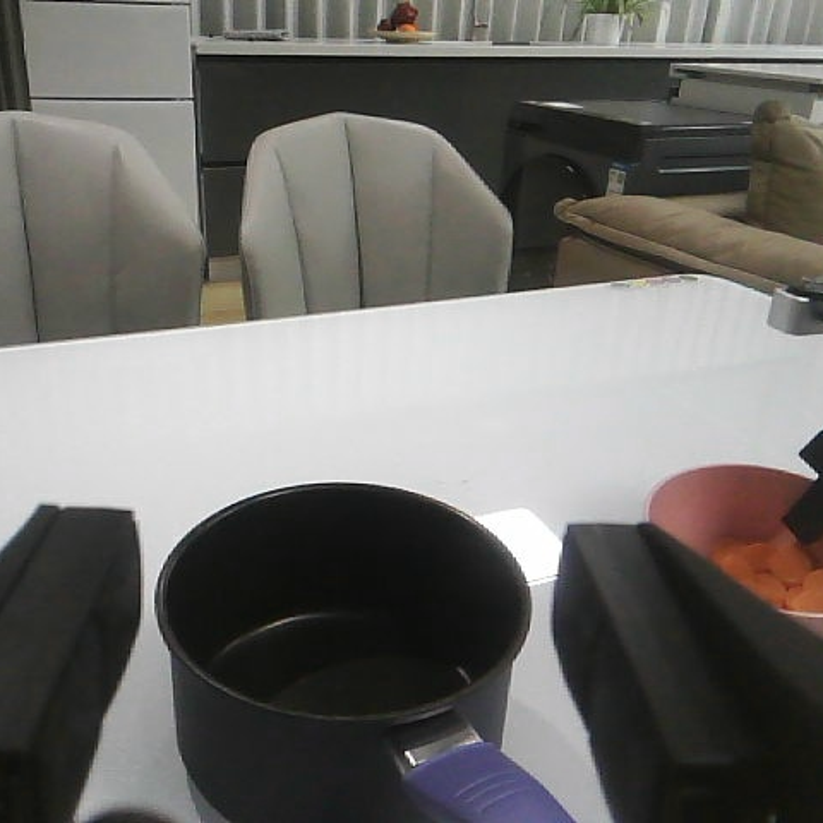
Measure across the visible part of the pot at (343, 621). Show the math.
True size ≈ 13.9 cm
Opposite edges: (170, 653), (516, 653)
Apparent size = 516 − 170 = 346 px
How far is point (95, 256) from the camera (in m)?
1.236
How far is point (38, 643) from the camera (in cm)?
8.2
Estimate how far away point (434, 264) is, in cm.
138.8
